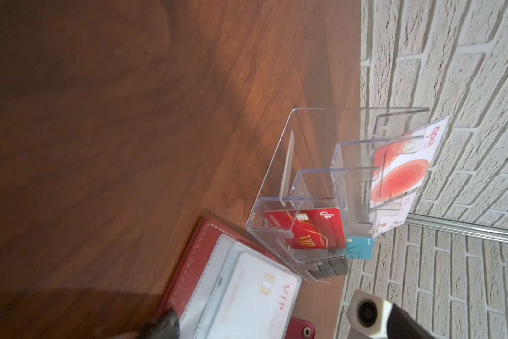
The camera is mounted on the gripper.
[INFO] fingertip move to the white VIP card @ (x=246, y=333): Left: 21 millimeters; down: 34 millimeters; forward: 16 millimeters.
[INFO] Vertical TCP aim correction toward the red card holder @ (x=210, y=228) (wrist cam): Up.
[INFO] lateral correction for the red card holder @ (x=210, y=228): Left: 35 millimeters.
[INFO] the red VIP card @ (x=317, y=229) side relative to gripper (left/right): Right.
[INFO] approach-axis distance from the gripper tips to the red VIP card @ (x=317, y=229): 80 millimeters.
